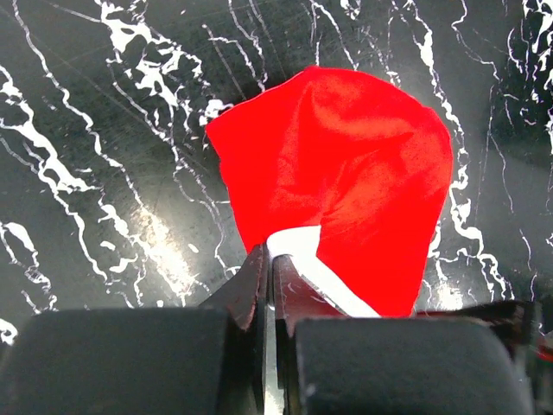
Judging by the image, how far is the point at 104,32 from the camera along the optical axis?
0.242 m

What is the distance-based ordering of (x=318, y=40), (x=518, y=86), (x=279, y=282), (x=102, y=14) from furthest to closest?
1. (x=518, y=86)
2. (x=318, y=40)
3. (x=102, y=14)
4. (x=279, y=282)

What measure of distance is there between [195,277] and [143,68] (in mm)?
174

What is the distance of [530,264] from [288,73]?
0.334 m

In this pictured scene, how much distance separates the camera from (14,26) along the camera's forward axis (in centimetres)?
23.1

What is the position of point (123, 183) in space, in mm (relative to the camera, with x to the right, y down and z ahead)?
(-123, -22, 268)

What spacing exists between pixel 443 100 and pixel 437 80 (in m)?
0.019

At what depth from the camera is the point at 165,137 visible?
267 mm

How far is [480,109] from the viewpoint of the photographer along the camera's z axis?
313 mm

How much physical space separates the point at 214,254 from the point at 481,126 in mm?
277

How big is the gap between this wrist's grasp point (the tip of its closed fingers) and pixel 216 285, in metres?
0.170

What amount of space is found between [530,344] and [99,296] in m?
0.312

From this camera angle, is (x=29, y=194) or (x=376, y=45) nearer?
(x=29, y=194)

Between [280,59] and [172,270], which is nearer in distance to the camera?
[280,59]

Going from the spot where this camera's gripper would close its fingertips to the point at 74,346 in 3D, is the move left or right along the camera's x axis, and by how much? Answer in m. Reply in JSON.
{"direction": "left", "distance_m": 0.017}

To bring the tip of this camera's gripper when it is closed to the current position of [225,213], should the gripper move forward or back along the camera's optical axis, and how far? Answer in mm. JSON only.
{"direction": "forward", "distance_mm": 140}

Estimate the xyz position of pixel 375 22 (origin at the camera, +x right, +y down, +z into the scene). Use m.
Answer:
(0.081, -0.156, 0.277)

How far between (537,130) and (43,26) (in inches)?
17.11

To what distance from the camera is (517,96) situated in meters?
0.317

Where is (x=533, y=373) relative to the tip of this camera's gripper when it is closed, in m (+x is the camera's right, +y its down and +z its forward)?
(0.152, 0.076, 0.046)

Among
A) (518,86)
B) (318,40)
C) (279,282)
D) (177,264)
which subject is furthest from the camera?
(518,86)

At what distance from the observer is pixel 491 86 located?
0.310 meters

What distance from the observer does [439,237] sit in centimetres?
33.6

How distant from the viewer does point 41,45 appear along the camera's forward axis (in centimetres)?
23.7

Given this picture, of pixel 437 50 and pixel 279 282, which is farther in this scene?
pixel 437 50

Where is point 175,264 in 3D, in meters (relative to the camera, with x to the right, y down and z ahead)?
(-0.088, 0.047, 0.292)

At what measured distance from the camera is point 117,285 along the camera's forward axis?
28.6 cm
